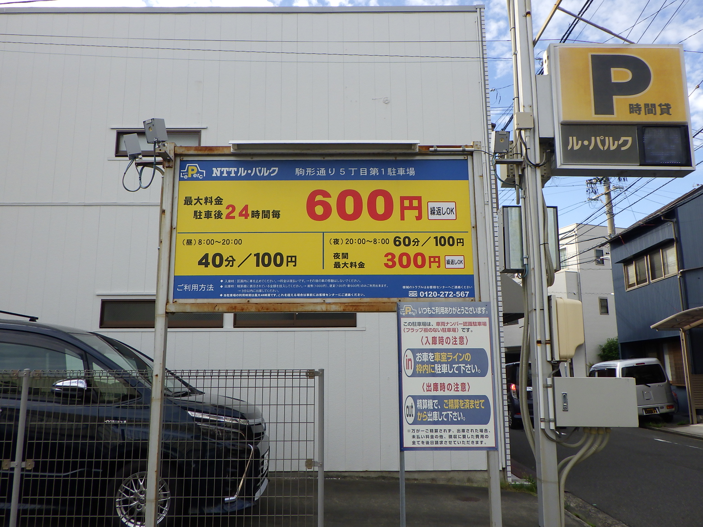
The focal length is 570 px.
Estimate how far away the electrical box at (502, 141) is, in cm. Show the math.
Endpoints: (501, 130), (501, 153)
Actual span ≈ 16.0 cm
Span in pixels = 153 − 130 = 23 px
Distance = focal length × actual span / span in pixels = 570 × 16.0 / 23 = 396.5 cm
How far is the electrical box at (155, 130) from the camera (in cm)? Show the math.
Endpoints: (153, 118), (157, 141)
Actual span ≈ 15.4 cm
Span in pixels = √((157 − 153)² + (141 − 118)²) = 23 px
Distance = focal length × actual span / span in pixels = 570 × 15.4 / 23 = 381.7 cm
